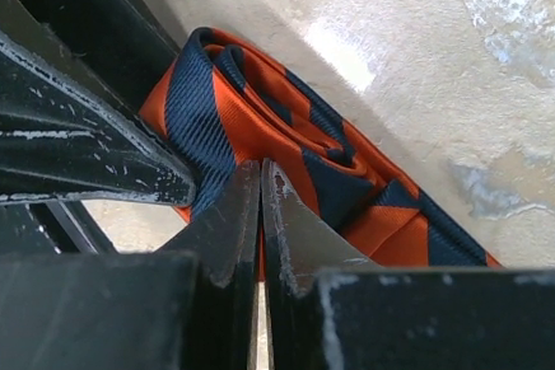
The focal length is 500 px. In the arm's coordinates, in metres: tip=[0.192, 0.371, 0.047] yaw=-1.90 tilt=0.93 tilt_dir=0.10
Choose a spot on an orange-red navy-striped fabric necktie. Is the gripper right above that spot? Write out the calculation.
Orange-red navy-striped fabric necktie: pixel (228, 107)
Spot straight below the gripper: (310, 156)
Gap right in the image ≈ -0.008 m
Gap up in the image ≈ 0.020 m
Image right, in the arm's axes = (cos(yaw), sin(yaw)) = (cos(-1.90), sin(-1.90)) = (-0.323, -0.946)
Image up, in the arm's axes = (-sin(yaw), cos(yaw)) = (0.946, -0.323)
Move = gap right × image right + gap up × image up = -0.008 × (-0.323, -0.946) + 0.020 × (0.946, -0.323) = (0.022, 0.001) m
New position = tip + move = (0.192, 0.371) + (0.022, 0.001) = (0.214, 0.372) m
Length of the move = √(0.022² + 0.001²) = 0.022 m
Lined up (within 0.02 m)? 0.022 ≥ 0.02, so no
